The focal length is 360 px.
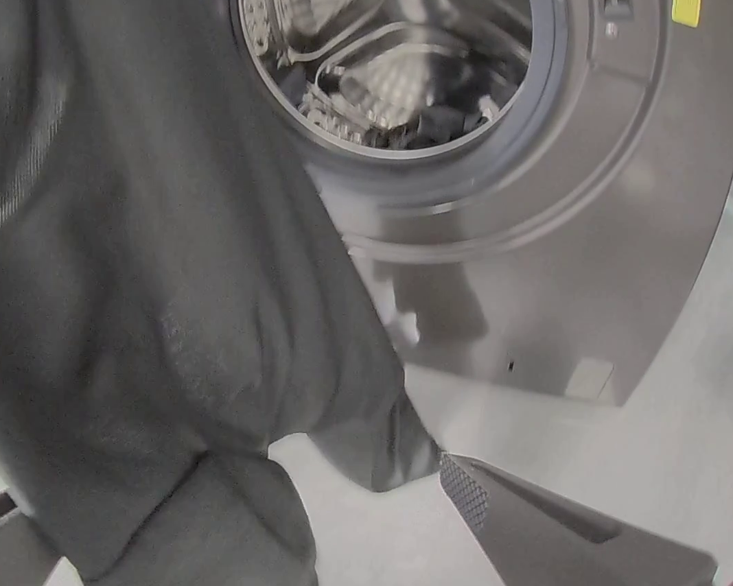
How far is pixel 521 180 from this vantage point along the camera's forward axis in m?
0.285

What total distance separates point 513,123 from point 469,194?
75 mm

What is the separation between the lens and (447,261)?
0.379 meters

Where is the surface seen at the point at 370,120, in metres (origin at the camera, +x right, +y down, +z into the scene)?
(0.018, -0.312, 0.619)

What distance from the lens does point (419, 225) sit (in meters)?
0.371

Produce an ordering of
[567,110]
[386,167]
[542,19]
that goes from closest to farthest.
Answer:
[542,19] → [567,110] → [386,167]

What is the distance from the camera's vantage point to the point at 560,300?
351 mm

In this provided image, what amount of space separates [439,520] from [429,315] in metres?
0.250

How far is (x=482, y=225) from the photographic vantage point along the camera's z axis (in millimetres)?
338

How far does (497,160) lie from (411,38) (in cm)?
32.6

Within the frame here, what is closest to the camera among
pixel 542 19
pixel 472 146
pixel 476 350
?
pixel 542 19

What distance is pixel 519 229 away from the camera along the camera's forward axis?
12.46 inches

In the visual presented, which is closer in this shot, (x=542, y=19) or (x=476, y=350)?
(x=542, y=19)

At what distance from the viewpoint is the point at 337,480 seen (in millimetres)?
455

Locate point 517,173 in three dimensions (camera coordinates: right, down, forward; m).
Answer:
(0.125, -0.093, 0.282)

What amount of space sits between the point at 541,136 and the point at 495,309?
0.200 m

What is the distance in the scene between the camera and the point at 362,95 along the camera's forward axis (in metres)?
0.584

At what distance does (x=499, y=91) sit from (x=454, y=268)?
334 millimetres

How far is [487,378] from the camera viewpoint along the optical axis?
498 mm

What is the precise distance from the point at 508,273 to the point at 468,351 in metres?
0.151

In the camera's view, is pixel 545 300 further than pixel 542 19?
Yes

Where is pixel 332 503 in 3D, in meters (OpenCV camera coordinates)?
(-0.032, 0.275, 0.431)
